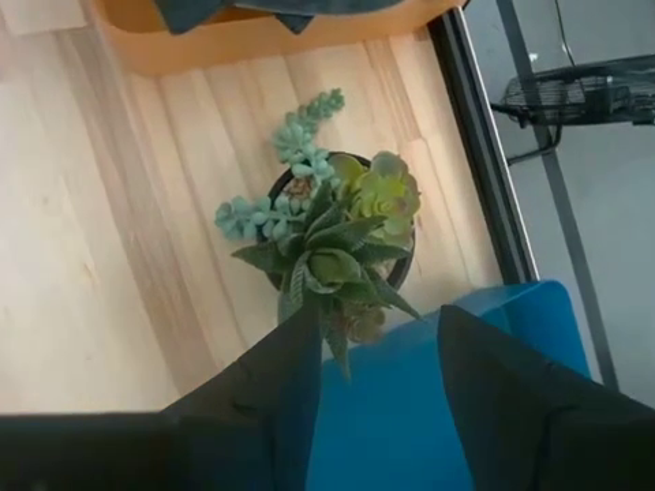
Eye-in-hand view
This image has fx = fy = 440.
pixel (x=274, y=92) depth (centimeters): 32
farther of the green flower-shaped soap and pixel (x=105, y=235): no green flower-shaped soap in this image
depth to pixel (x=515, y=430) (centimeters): 7
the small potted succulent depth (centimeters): 21
